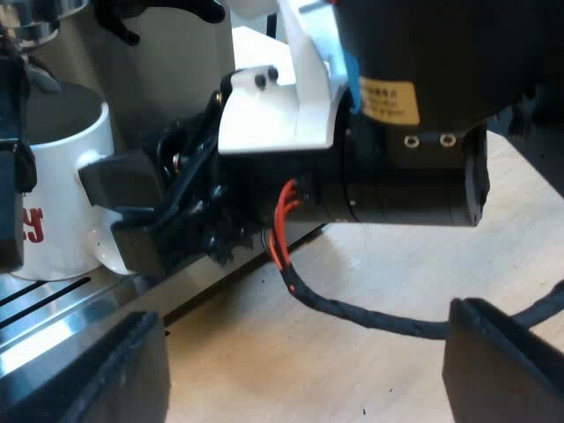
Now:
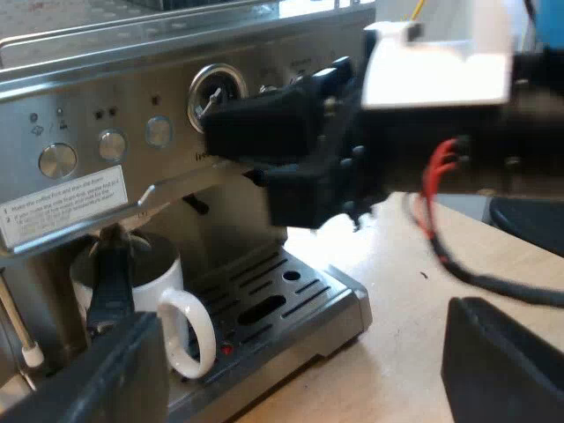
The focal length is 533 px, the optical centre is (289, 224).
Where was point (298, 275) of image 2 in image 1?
hidden
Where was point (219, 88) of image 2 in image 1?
out of view
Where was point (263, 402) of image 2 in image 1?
[212, 300]
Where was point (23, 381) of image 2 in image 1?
out of view
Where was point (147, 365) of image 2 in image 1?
on the gripper
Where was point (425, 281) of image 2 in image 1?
hidden
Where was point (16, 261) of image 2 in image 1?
out of view
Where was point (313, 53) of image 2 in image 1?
out of view
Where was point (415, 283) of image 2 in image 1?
hidden
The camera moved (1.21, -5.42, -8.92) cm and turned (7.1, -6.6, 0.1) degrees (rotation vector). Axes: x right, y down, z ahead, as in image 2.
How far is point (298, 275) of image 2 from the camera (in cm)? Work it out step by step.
Same point in image 1: hidden, so can't triangulate
Depth ≈ 55.2 cm
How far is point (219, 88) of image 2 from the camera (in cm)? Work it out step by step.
Same point in image 1: out of view, so can't triangulate
Depth ≈ 33.3 cm
